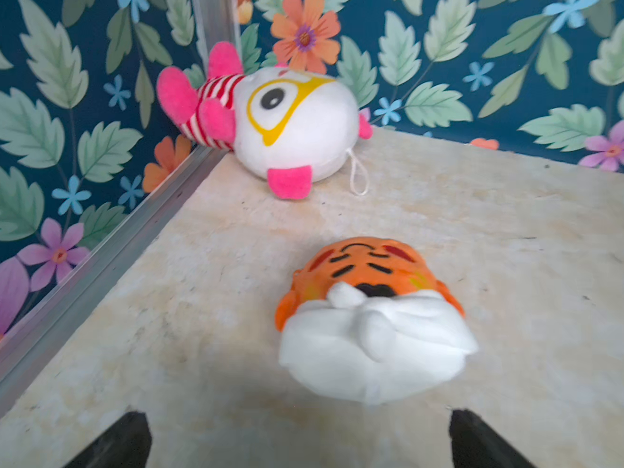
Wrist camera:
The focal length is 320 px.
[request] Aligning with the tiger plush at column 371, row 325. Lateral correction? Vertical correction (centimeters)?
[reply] 2.6 right, 0.1 up
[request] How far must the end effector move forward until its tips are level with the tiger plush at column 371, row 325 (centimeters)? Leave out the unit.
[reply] 4.1
